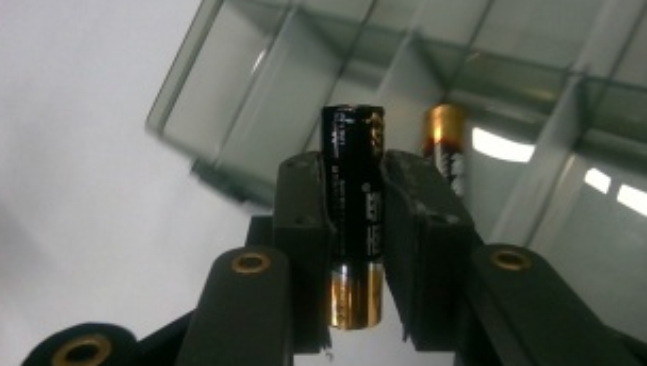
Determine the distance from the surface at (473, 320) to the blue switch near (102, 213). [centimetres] Can't see any blue switch.
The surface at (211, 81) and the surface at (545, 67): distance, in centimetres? ~13.7 cm.
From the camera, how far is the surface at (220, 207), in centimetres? ~21.9 cm.
